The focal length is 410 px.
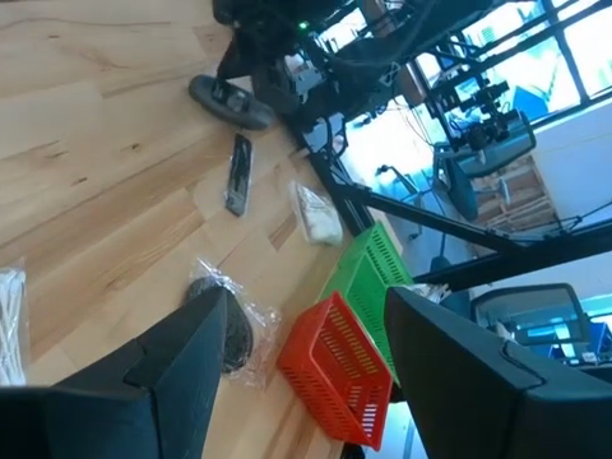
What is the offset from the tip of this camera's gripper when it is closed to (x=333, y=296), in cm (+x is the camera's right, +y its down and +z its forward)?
(3.0, 6.0, 38.6)

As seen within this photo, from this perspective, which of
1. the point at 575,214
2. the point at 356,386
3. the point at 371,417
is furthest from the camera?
the point at 575,214

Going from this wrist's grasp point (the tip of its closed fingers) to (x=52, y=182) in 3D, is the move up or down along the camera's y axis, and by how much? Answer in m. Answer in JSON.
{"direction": "up", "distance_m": 0.057}

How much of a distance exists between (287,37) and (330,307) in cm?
31.2

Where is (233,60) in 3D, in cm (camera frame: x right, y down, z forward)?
(-8.5, -19.8, 48.0)

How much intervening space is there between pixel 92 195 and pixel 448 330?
0.336 metres

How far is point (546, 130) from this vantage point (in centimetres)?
403.5

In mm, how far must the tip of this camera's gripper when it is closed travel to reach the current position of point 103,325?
258

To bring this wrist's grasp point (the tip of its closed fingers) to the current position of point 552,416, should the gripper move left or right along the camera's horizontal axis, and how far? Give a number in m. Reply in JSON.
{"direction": "right", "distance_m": 0.029}

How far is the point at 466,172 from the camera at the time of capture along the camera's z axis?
11.256ft

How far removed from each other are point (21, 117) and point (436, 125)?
8.580 feet

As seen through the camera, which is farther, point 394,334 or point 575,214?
point 575,214

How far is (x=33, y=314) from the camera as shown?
26.8cm

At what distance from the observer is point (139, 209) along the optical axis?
1.227 ft

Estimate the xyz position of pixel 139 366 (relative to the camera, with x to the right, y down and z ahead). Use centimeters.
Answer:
(-2.5, 2.1, 6.1)

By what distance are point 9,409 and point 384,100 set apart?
0.663 metres

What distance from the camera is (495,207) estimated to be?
425.8 cm

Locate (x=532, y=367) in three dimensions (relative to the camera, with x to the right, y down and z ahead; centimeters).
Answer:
(3.5, 2.2, 6.7)

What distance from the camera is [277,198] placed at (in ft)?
1.894

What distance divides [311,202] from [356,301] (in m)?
0.167

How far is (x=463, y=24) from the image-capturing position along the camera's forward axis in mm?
556

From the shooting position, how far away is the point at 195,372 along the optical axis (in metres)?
0.074

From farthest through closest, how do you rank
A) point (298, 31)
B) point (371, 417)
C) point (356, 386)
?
point (356, 386)
point (371, 417)
point (298, 31)

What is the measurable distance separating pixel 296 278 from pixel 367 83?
11.79 inches

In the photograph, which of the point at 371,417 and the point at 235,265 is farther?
the point at 371,417

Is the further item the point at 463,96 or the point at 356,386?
the point at 463,96

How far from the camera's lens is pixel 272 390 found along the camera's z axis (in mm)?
435
